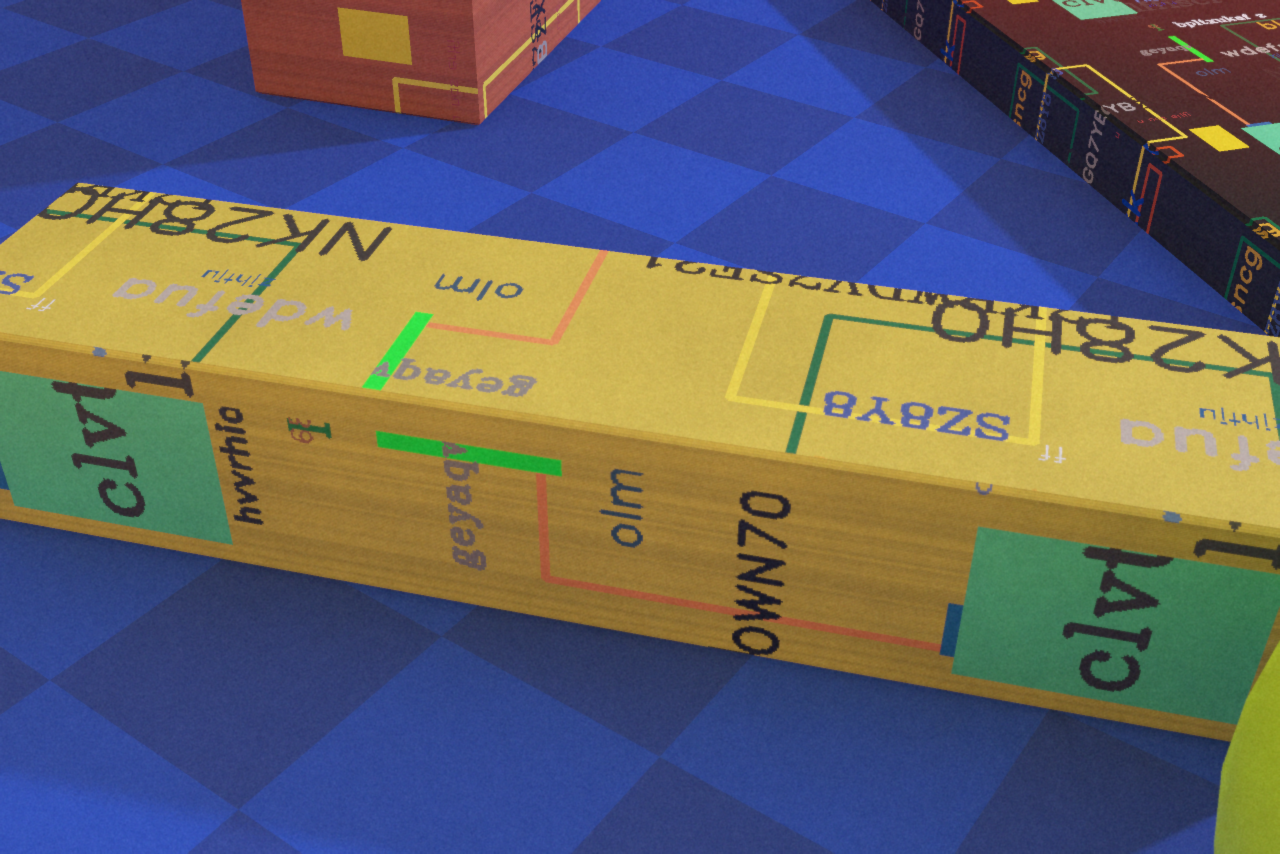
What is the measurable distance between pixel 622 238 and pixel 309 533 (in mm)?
113

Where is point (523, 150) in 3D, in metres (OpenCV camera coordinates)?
(-0.026, -0.063, 0.331)

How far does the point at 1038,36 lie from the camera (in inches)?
13.47

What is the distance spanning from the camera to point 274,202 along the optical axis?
0.310 meters

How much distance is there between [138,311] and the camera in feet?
0.679

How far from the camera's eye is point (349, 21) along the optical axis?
33.6cm

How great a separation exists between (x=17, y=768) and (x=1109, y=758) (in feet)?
0.458

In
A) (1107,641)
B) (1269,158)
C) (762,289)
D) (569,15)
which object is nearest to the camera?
(1107,641)

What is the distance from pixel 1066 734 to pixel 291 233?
0.135 metres

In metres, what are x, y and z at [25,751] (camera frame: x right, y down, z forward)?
(-0.079, 0.042, 0.188)

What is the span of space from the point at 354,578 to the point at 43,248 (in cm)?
7.0

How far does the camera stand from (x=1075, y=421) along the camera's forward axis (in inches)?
7.34

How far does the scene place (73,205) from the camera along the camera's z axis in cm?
23.3

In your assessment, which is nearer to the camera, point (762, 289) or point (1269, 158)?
point (762, 289)

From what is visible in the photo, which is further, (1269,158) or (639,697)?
(1269,158)

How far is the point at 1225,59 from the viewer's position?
331 millimetres

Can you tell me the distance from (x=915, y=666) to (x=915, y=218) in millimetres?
135

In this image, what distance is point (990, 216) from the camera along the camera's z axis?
1.005 ft

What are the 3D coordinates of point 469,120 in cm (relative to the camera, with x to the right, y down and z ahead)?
(-4.0, -7.1, 34.1)

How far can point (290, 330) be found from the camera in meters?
0.203

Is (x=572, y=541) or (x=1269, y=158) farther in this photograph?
(x=1269, y=158)

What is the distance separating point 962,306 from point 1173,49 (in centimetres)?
16.4

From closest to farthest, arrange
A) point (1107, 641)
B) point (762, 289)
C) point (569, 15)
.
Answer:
point (1107, 641) < point (762, 289) < point (569, 15)
